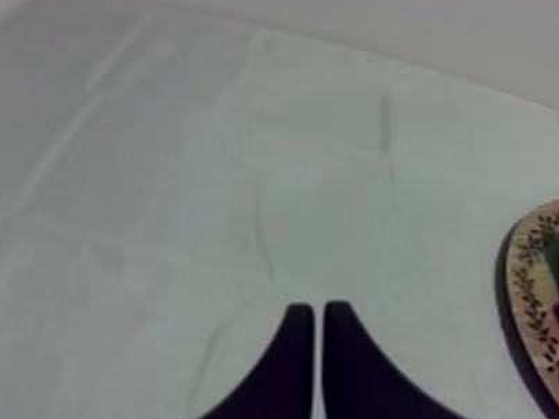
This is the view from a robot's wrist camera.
How much extra depth does point (444, 263) have over point (216, 390)? Answer: Approximately 3.9 inches
Quick check: how far is point (133, 365) from point (216, 390)? Answer: Approximately 2.0 inches
How far off is point (550, 145) from whoever took this picture? Answer: Approximately 22.0 inches
What distance is point (133, 365) from the camera at? Answer: Approximately 11.7 inches
Not the pixel distance, the real one: how far is point (468, 86) from point (71, 380)? Answer: Approximately 21.7 inches
closer one? point (132, 246) / point (71, 380) Answer: Point (71, 380)
How far back from the lens is point (468, 86)? Answer: Approximately 24.5 inches
